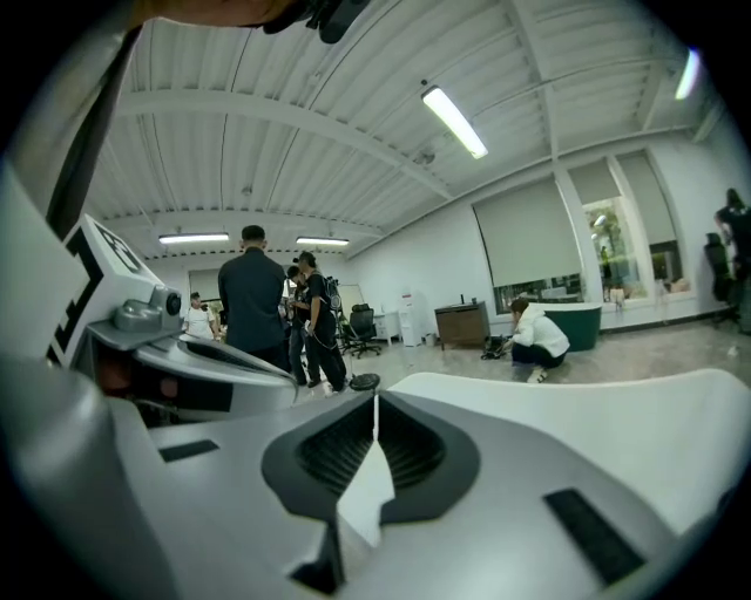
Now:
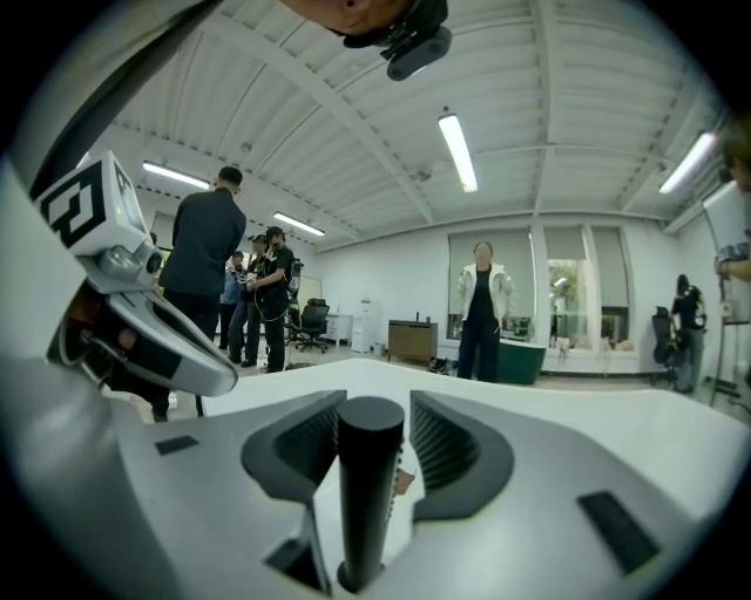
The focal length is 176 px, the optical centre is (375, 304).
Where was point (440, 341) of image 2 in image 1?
[491, 319]
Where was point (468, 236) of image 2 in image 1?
[493, 200]
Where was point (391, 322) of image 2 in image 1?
[437, 311]
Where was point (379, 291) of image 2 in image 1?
[417, 281]
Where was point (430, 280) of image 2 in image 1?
[465, 258]
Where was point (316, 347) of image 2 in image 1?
[370, 350]
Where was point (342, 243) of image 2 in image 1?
[367, 244]
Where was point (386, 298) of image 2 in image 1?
[426, 286]
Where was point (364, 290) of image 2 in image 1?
[402, 284]
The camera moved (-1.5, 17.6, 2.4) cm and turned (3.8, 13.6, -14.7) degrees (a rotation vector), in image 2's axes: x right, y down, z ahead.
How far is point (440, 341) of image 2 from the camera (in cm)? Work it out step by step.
In image 1: (491, 319)
Lens distortion: too large to triangulate
Depth by eye ≈ 308.1 cm
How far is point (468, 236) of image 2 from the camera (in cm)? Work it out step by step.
In image 1: (493, 200)
Lens distortion: too large to triangulate
Depth by eye ≈ 300.4 cm
